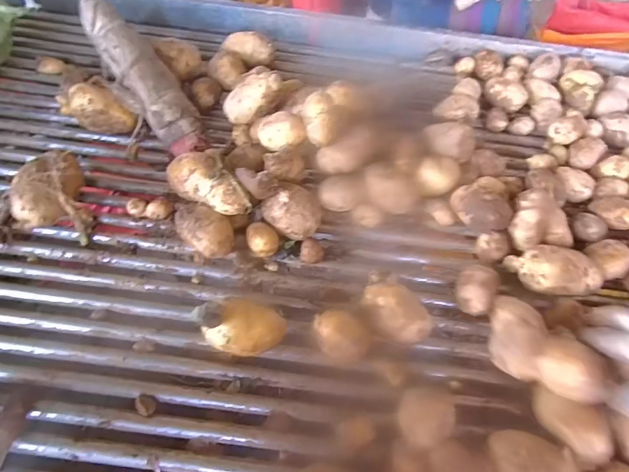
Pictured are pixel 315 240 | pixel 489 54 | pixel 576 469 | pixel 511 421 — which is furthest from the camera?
pixel 489 54

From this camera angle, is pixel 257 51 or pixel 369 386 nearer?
pixel 369 386

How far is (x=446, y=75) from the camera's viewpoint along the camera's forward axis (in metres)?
0.776

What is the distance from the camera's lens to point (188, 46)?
0.690 m

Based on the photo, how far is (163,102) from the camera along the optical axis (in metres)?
0.620

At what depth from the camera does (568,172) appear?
609 millimetres

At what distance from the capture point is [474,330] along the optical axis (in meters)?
0.499

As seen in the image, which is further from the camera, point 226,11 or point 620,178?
point 226,11

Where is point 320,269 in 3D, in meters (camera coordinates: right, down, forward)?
(0.008, 0.045, 0.535)

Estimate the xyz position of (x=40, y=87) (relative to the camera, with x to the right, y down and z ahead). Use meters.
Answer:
(-0.491, -0.267, 0.714)

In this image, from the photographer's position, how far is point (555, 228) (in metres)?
0.541

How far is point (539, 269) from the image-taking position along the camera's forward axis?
0.495 m

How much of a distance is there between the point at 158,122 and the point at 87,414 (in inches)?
16.36

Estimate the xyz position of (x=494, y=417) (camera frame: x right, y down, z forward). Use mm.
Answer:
(196, 198, 439)

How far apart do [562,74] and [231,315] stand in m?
0.773

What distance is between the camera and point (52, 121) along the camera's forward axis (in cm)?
66.3

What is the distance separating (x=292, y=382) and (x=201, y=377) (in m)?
0.102

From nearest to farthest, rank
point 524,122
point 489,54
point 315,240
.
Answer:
1. point 315,240
2. point 524,122
3. point 489,54

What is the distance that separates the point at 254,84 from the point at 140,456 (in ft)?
1.625

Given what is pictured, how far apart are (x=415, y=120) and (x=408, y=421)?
50.3 centimetres

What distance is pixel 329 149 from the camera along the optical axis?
54.1 cm

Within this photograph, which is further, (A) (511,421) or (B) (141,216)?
(B) (141,216)

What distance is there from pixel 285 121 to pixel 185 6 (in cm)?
45.9
